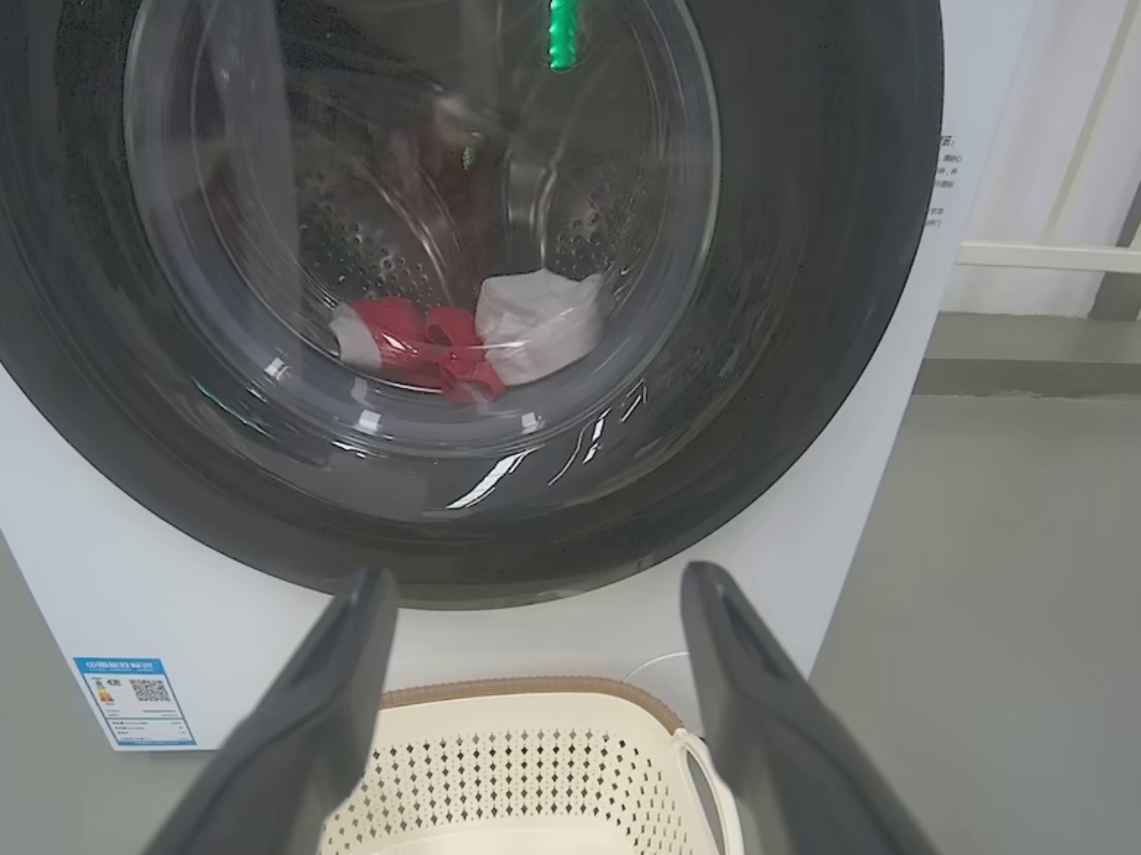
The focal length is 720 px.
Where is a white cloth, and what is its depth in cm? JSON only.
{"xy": [541, 308], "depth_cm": 48.6}
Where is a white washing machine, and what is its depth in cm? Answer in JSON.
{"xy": [208, 166], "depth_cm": 39.9}
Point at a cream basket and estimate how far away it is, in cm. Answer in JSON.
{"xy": [528, 795], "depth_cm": 55.0}
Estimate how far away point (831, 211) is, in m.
0.336
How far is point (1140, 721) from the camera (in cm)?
63.9
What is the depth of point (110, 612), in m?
0.505
